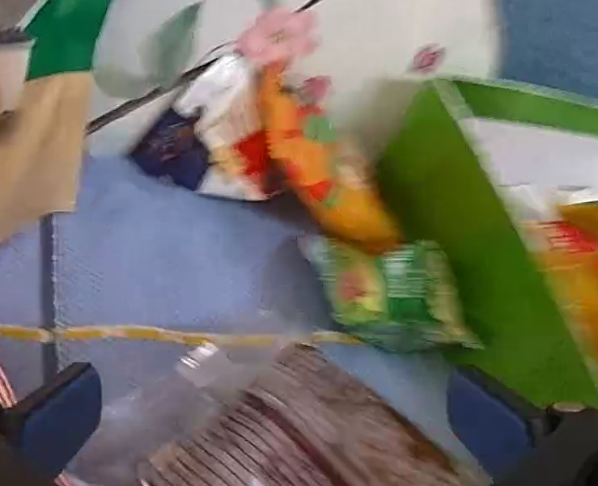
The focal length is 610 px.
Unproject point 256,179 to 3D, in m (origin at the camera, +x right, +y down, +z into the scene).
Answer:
(-0.016, -0.024, 0.230)

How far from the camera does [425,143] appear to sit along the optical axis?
25.3 centimetres

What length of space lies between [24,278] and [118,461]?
71mm

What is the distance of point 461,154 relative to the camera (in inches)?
9.10

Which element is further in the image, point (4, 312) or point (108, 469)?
point (4, 312)

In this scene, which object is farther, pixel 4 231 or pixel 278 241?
pixel 278 241

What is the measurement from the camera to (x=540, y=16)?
0.28 meters

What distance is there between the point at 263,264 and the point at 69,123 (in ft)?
0.30

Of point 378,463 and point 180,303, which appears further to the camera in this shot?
point 180,303

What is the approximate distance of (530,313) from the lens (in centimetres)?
20.0

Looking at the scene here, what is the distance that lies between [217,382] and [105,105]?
123 mm

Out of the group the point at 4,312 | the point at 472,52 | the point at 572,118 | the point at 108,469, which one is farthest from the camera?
the point at 572,118

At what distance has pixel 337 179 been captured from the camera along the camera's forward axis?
8.90 inches

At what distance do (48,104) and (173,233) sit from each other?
0.231ft

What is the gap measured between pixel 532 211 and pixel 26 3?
281 millimetres

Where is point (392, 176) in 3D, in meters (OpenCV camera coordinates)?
(0.043, -0.031, 0.276)

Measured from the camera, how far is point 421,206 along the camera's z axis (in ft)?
0.84

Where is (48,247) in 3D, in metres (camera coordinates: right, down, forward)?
(-0.088, 0.002, 0.200)

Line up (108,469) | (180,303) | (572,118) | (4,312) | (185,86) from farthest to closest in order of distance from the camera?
(572,118) > (185,86) > (180,303) > (4,312) > (108,469)

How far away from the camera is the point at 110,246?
21.3 centimetres

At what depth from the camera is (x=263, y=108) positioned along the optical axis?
231 mm

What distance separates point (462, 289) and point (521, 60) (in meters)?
0.14

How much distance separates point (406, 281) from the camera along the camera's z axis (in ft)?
0.70
